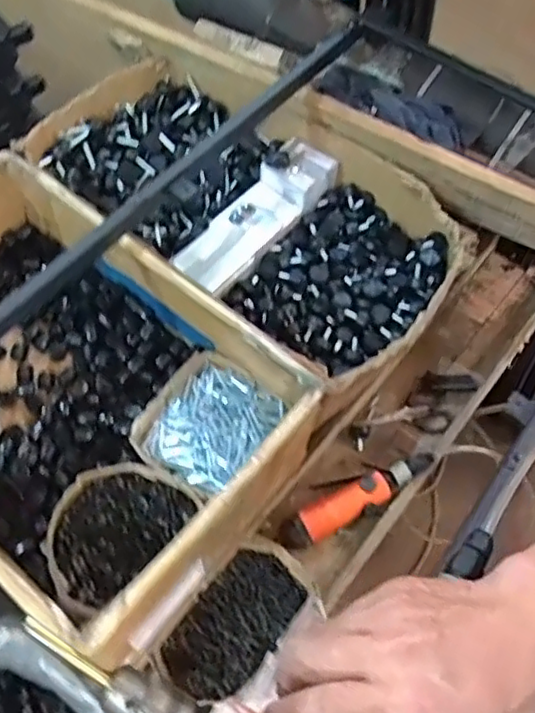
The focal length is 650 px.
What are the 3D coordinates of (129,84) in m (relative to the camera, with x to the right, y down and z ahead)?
(-0.218, -0.430, 1.020)

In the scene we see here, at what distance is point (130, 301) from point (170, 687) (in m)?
0.58

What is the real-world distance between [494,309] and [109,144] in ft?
2.15

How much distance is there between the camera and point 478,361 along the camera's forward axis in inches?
37.83

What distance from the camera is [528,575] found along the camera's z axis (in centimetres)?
38.6

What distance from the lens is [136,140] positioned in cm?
99.7

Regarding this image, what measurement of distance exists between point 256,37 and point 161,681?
3.259 ft

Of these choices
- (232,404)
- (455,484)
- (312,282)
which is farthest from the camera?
(455,484)

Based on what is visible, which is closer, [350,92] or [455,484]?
[350,92]

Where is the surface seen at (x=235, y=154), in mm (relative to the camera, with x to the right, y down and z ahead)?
(-50, -316, 1015)

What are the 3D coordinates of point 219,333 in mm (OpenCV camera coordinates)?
(-55, -27, 752)

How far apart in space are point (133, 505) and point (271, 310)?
306mm

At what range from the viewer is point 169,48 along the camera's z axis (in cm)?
101.3

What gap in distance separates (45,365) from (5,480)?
169 mm

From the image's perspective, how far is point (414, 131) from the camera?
2.986 feet

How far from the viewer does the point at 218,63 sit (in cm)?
99.5

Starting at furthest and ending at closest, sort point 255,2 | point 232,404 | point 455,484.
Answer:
point 455,484 → point 255,2 → point 232,404

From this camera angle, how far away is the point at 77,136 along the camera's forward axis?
969mm

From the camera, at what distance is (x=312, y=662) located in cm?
37.3

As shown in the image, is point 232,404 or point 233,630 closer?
point 233,630

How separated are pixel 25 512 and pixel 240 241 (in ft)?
1.47

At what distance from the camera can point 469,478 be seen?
1.49 m
